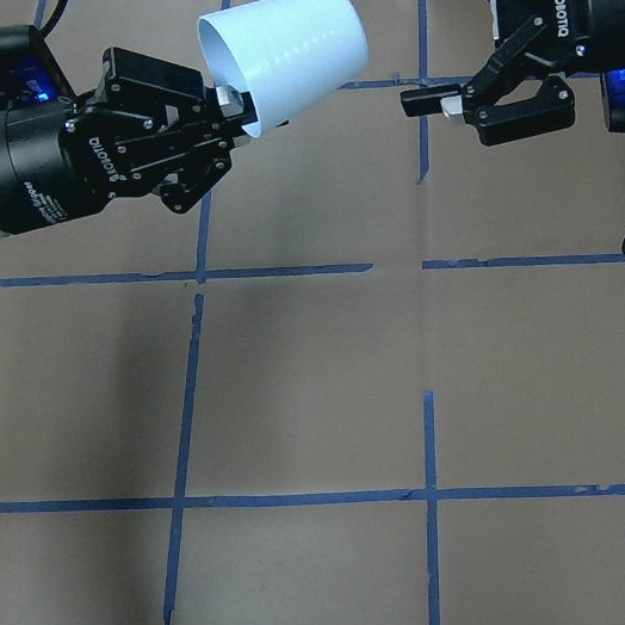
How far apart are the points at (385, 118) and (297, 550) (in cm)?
48.3
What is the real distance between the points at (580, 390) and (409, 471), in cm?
18.5
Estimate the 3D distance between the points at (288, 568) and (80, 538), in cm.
20.1
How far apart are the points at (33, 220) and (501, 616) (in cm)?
51.2
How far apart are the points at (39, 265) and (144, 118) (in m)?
0.480
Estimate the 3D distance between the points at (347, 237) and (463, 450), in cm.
26.1
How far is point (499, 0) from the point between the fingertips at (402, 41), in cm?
6.6
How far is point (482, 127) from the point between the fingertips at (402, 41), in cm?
8.8
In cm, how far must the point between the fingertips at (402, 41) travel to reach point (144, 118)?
16.9
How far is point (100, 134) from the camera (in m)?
0.500
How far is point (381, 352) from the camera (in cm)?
84.5
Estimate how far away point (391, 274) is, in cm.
88.2
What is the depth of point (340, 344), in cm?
85.5
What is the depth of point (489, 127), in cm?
49.8
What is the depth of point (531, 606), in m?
0.741
